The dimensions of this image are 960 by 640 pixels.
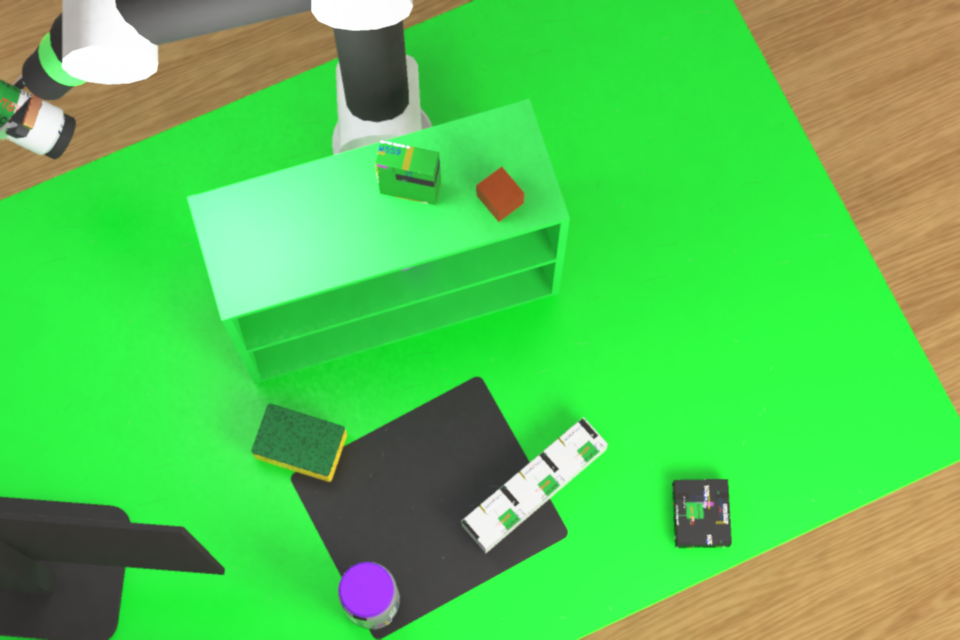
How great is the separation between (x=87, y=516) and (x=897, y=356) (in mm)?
1041

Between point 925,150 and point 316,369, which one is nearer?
point 316,369

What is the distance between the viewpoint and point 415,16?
3.428 m

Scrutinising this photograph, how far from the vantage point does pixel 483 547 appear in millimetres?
2244

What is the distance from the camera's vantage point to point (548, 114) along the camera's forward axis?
242.6 centimetres

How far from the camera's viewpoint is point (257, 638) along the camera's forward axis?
224.2 cm

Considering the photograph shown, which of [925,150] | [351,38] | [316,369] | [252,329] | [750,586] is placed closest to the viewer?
[351,38]

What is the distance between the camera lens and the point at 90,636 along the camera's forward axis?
2233 millimetres

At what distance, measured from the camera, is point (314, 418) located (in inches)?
89.55

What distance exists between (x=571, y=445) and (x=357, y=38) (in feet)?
1.950

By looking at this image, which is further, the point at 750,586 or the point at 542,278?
the point at 750,586

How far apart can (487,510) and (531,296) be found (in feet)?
0.948

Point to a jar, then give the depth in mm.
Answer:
(46, 126), 2201 mm

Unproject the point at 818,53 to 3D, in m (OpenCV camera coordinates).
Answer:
(0.630, -0.496, 3.407)

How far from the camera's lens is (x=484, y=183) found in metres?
2.041

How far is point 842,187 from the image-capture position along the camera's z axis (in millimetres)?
3336

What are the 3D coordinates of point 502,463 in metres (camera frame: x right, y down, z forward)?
(0.028, 0.180, 2.300)

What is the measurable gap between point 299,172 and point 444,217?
17.4 centimetres
